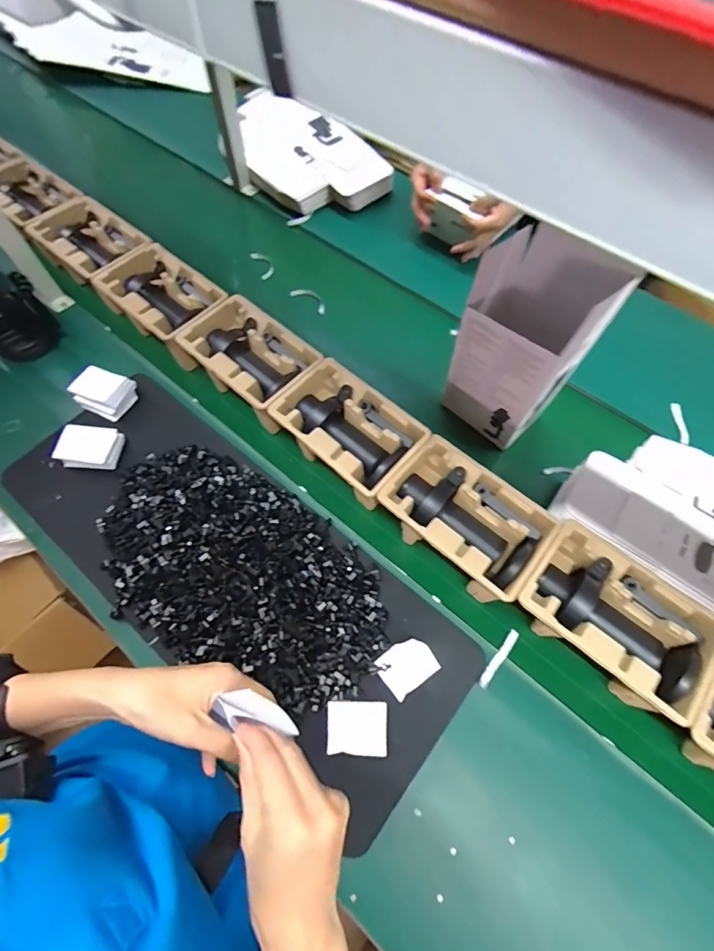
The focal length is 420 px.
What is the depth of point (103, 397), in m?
0.726
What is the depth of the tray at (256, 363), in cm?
76.0
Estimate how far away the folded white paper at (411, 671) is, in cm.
57.8
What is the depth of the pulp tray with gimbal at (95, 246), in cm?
88.7
